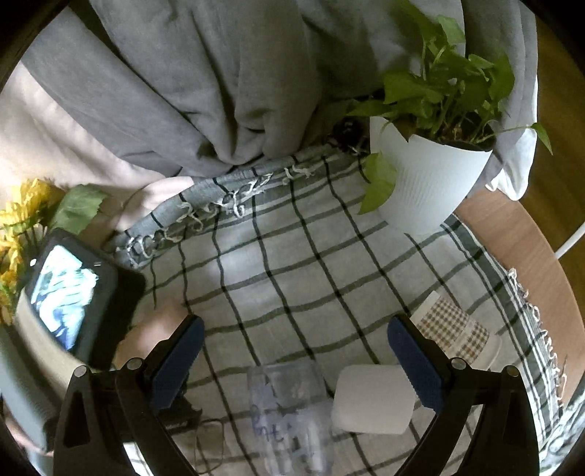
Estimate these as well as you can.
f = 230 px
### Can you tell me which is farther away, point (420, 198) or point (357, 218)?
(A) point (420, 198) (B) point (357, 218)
B

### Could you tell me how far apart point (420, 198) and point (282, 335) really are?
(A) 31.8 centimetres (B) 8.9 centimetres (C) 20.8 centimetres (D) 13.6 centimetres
C

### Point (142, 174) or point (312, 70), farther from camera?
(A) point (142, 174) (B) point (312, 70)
A

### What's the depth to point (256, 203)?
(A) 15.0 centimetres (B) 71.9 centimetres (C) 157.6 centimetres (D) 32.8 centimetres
D

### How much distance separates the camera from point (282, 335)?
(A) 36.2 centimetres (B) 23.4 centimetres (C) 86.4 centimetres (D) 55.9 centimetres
B

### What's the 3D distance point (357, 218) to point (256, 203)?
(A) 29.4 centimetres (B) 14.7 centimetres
B

